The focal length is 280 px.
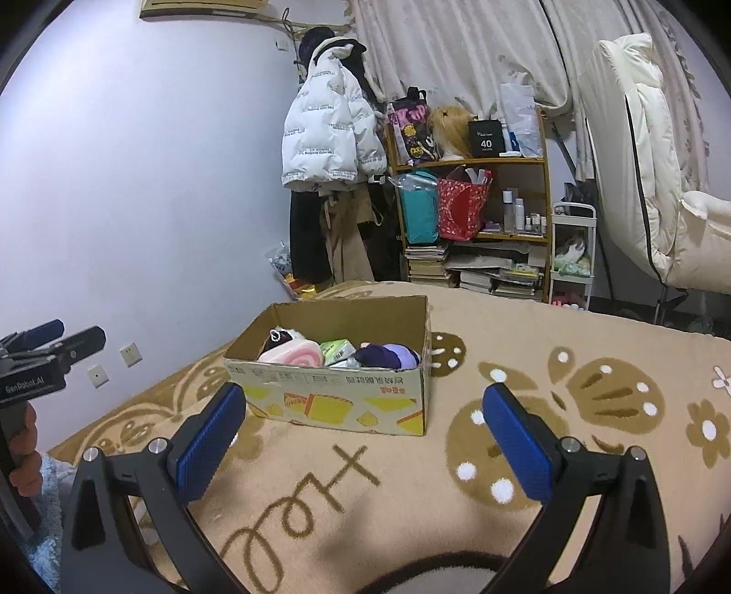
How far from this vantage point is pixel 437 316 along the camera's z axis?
537 mm

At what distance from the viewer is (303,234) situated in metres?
1.261

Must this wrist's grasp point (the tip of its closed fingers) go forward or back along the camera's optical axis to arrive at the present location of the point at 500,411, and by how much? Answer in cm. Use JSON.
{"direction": "back", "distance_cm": 4.0}

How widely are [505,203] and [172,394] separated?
127.8cm

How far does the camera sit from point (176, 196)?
983 millimetres

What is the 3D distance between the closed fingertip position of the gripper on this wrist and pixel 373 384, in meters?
0.144

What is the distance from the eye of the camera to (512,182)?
108.7 cm

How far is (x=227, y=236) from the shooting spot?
1.218 meters

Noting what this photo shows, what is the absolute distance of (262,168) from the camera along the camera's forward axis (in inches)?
50.34

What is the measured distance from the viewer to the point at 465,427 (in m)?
0.292

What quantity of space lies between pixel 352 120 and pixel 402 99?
0.823 ft

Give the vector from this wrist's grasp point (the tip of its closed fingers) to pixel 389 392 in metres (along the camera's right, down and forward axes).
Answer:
(0.024, 0.051, 0.139)

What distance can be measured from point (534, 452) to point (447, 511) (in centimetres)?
20.9

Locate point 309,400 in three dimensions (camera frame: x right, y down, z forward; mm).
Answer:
(-63, 112, 305)

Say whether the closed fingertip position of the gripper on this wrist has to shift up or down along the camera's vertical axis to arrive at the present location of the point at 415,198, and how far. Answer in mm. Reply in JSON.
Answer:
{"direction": "up", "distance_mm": 478}

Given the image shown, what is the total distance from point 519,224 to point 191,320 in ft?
5.062

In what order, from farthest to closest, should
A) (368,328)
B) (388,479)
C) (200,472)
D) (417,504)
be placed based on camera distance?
(368,328), (388,479), (417,504), (200,472)

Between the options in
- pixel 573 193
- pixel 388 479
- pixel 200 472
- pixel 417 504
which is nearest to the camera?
pixel 200 472

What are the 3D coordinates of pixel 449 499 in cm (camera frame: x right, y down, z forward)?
(8.2, 19.0, 21.6)

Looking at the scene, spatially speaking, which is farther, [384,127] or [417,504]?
[384,127]

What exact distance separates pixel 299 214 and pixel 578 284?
4.443ft

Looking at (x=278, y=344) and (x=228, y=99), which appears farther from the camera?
(x=228, y=99)

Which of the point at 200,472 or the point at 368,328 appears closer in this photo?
the point at 200,472

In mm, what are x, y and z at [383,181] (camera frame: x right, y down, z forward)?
(82, -534, 1153)

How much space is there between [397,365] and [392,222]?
1.202 metres

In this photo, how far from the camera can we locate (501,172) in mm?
1086

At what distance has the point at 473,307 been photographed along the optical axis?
552 millimetres
